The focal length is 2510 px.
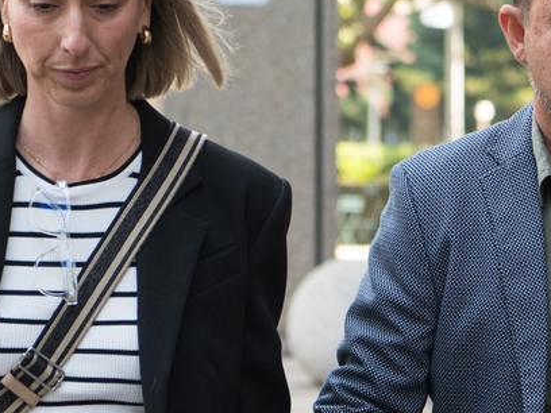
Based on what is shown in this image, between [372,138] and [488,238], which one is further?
[372,138]

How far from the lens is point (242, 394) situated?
345cm

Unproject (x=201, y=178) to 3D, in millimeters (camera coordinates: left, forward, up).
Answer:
(100, 3424, 38)

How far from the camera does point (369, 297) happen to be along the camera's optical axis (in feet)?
11.0

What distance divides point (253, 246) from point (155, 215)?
17cm

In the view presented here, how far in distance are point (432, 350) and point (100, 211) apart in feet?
1.57

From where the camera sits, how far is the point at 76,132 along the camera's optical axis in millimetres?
3423

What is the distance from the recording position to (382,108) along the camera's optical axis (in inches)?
2504

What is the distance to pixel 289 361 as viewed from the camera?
46.7ft

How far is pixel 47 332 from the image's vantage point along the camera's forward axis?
10.7 feet

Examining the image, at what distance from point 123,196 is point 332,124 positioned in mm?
10543

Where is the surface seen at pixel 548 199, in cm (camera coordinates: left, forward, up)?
(-36, 333, 1)

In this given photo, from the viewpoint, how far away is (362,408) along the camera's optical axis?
3327 mm

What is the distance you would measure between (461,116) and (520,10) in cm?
1891

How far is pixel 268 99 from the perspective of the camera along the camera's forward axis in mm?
13735

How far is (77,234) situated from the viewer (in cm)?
336

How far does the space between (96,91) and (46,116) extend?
0.36 feet

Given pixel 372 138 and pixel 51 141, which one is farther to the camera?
pixel 372 138

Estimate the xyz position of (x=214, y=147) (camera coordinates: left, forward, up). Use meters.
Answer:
(0.08, 3.47, 0.08)

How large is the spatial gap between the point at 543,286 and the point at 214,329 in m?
0.45
